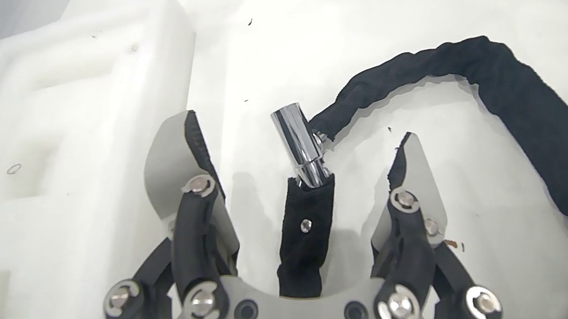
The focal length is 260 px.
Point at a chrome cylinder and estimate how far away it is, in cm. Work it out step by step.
Pixel: (304, 147)
Edge pixels: (286, 105), (319, 186)
Span in pixels = sqrt((319 - 286)^2 + (186 - 105)^2) = 87 px
Physical span: about 4.9 cm
Distance = focal length * physical span / span in pixels = 260 * 4.9 / 87 = 14.6 cm
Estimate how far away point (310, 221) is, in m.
0.141
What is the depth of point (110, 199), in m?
0.149
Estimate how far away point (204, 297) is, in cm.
6.0
